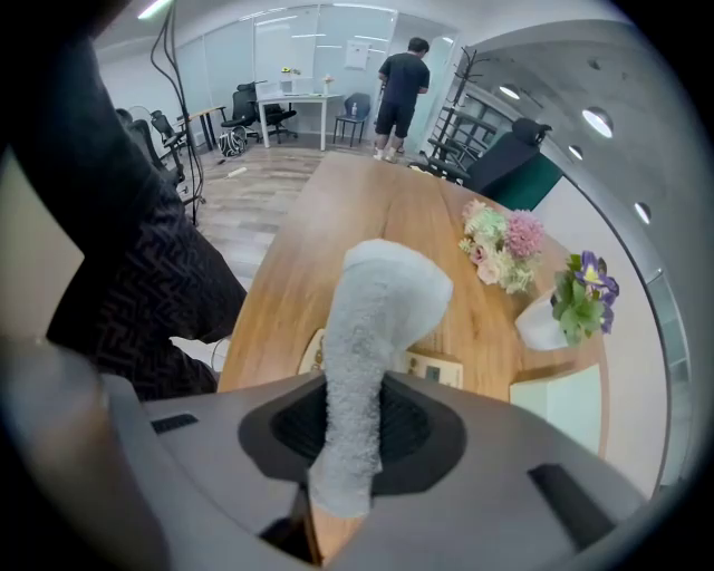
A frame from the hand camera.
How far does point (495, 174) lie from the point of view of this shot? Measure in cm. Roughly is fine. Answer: 77 cm
